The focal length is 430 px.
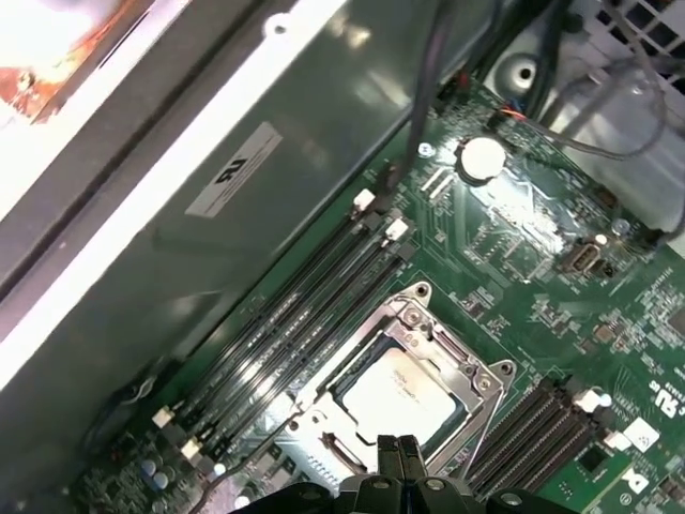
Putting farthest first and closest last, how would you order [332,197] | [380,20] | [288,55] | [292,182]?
[332,197] → [292,182] → [380,20] → [288,55]

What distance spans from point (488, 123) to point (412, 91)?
4.5 cm

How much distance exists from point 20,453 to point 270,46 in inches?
6.10

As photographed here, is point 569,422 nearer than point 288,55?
No

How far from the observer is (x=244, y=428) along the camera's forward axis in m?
0.216

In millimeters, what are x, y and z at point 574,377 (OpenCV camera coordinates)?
(102, 51, 186)

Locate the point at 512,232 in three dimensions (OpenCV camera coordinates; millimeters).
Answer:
(82, -14, 207)

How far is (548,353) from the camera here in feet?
0.670

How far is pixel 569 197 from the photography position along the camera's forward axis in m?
0.205

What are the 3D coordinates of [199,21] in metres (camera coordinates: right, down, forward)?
(-0.023, -0.038, 0.066)

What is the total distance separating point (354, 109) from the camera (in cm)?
14.6

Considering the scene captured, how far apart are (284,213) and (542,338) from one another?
136mm

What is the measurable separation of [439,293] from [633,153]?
0.405ft

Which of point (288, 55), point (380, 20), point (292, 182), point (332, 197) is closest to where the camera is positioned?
point (288, 55)

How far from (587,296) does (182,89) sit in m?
0.202

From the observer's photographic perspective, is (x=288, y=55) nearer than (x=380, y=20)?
Yes

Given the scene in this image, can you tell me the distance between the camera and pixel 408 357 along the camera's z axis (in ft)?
0.665

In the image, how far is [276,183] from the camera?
14.0 cm

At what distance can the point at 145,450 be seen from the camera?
0.221 metres

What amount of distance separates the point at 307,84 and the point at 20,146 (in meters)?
0.237

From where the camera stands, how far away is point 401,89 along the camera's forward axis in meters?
0.172

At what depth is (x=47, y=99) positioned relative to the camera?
244mm

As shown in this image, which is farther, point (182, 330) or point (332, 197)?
point (332, 197)
